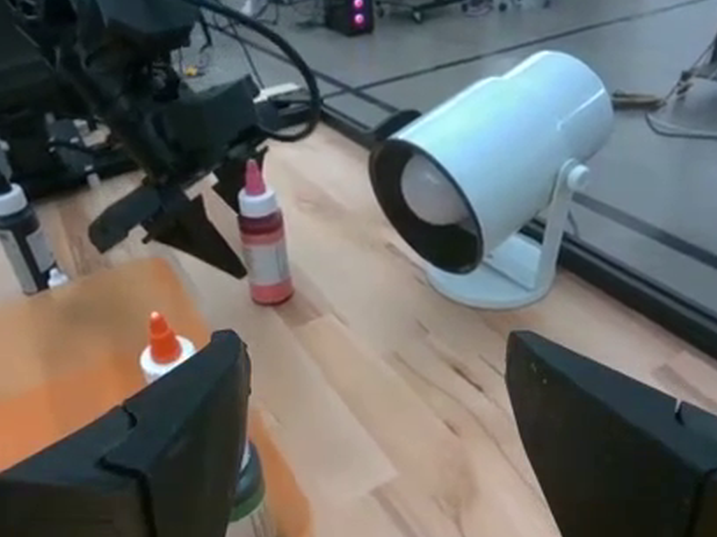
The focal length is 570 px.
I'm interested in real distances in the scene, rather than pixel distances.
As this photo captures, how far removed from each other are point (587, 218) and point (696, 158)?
74.7 cm

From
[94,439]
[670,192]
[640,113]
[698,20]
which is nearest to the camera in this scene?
[94,439]

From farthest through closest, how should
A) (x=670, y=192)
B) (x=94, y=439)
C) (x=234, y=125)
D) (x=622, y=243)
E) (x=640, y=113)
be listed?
(x=640, y=113), (x=670, y=192), (x=622, y=243), (x=234, y=125), (x=94, y=439)

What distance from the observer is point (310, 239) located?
1.777 ft

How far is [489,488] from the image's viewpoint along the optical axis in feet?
1.06

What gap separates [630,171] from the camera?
2.50 m

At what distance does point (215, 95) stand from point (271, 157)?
1.081ft

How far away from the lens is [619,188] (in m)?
2.38

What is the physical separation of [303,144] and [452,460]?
49.2 centimetres

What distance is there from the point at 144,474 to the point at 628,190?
2594 millimetres

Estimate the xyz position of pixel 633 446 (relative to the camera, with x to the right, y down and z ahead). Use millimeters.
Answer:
(33, 22, 72)

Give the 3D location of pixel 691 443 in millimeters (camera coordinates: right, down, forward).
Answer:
(37, 20, 67)

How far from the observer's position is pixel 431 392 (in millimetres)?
382

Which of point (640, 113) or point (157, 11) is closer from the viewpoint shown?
point (157, 11)

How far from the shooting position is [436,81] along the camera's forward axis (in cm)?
340.3

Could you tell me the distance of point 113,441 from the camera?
0.06m

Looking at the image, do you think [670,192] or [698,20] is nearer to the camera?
[670,192]

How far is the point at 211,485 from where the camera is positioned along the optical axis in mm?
81

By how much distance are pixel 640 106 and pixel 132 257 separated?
316.2 centimetres

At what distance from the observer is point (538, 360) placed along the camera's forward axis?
9.5cm

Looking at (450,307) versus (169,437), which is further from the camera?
(450,307)

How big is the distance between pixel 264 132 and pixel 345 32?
14.313 ft

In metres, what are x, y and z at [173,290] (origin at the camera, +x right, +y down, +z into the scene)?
(-0.138, 0.016, 0.419)
